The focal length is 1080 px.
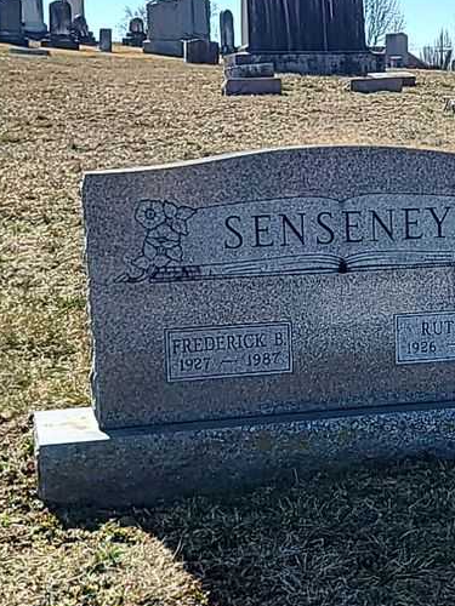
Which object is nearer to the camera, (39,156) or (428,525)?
(428,525)

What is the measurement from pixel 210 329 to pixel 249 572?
108 cm

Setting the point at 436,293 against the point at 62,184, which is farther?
the point at 62,184

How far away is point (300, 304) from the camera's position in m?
4.19

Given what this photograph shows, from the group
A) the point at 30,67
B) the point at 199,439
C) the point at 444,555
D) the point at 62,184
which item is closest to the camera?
the point at 444,555

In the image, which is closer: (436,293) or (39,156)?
(436,293)

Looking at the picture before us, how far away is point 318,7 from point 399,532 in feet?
63.8

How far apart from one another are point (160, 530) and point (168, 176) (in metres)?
1.31

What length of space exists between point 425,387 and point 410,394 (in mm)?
70

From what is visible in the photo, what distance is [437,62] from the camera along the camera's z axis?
49.8 meters

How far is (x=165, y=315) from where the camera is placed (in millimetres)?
4108

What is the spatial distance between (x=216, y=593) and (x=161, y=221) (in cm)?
145

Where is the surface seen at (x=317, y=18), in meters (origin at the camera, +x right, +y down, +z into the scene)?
(1.82, -5.75, 21.83)

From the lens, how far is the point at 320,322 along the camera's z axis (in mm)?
4202

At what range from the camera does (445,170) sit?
4269 millimetres

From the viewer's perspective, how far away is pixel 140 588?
3.32 metres

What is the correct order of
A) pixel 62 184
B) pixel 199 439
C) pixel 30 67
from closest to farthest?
pixel 199 439
pixel 62 184
pixel 30 67

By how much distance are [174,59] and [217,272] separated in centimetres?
2633

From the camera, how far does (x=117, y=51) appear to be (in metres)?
33.8

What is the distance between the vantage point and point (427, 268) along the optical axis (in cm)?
427

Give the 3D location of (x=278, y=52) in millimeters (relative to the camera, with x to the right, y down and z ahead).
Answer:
(1040, -5066, 21919)

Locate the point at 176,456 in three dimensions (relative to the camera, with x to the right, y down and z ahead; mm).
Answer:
(-186, 566, 3996)

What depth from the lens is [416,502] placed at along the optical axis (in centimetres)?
376
